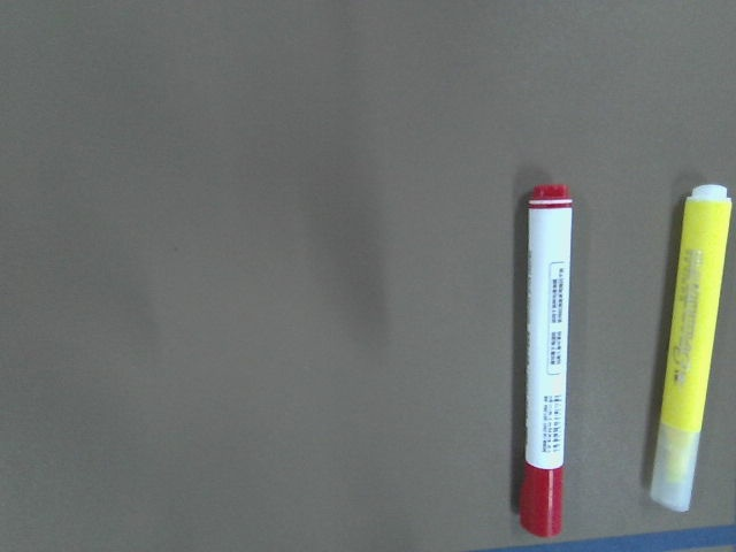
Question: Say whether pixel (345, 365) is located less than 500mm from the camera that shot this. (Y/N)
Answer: Y

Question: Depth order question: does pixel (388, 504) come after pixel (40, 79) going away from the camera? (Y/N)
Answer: Y

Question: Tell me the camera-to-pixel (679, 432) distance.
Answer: 217mm

